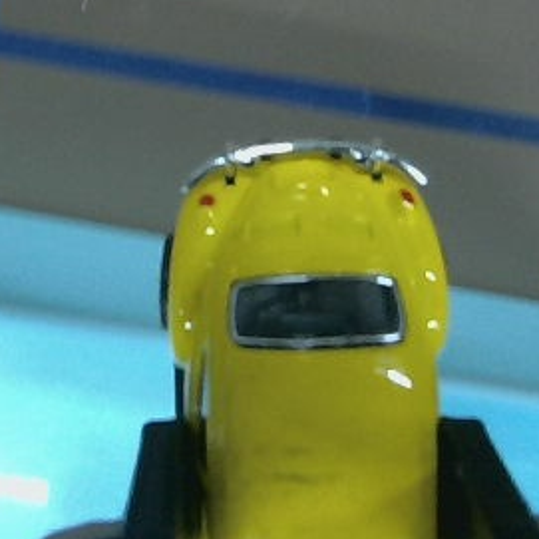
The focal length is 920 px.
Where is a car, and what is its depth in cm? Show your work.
Pixel: (307, 301)
Edge pixels: (178, 379), (436, 379)
Size in pixels = 436 - 178 = 258 px
True size: about 4.3 cm
Distance from the camera = focal length * true size / size in pixels = 920 * 4.3 / 258 = 15.3 cm
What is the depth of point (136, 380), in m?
0.345
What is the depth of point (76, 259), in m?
0.293
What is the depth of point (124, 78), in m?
0.321
